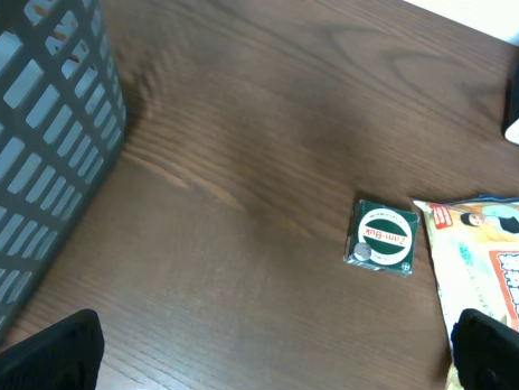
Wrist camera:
To be in line with the green packet @ 381,225, the fingertips should slide 0.106 meters right.
The camera depth at the green packet @ 381,225 is 0.359 meters.
